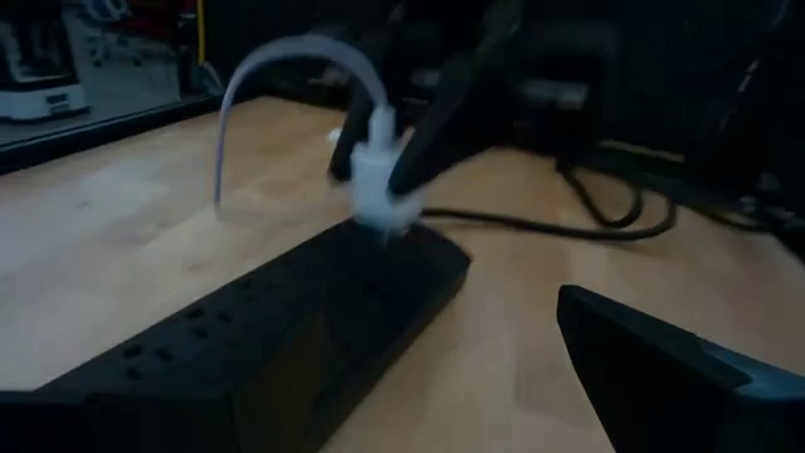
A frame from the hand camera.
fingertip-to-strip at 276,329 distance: 5 cm.
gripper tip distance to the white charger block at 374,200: 10 cm.
